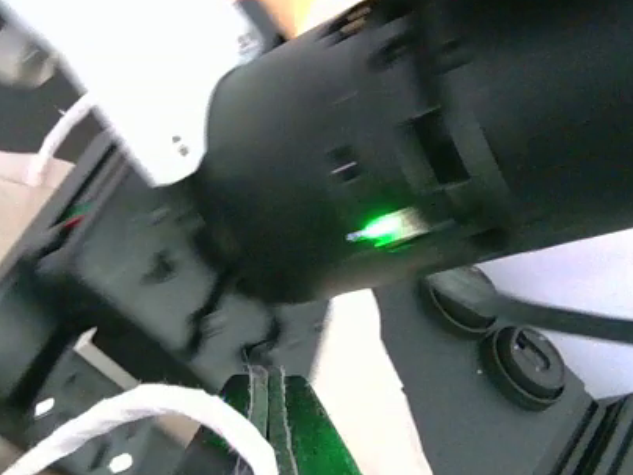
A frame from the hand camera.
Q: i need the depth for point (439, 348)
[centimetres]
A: 64.5
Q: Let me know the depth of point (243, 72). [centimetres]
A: 12.4
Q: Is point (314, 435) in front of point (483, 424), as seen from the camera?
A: Yes.
